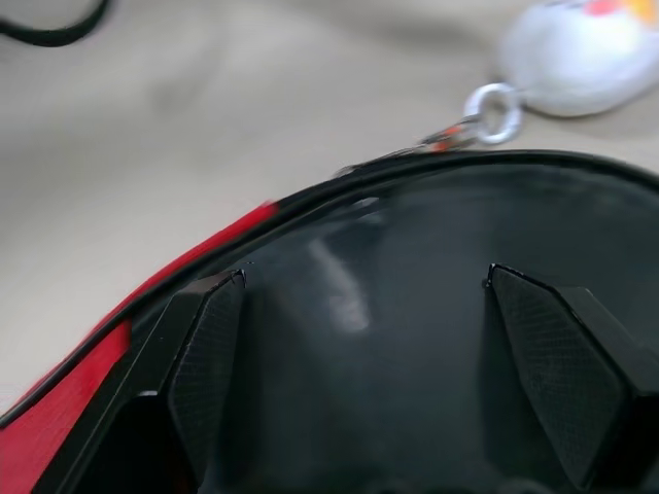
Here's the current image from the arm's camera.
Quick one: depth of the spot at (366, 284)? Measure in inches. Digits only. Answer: 4.2
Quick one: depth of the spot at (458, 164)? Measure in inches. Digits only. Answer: 4.5
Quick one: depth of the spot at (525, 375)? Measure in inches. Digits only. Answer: 3.3
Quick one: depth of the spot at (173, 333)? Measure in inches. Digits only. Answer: 2.7
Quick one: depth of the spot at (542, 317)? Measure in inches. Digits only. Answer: 3.1
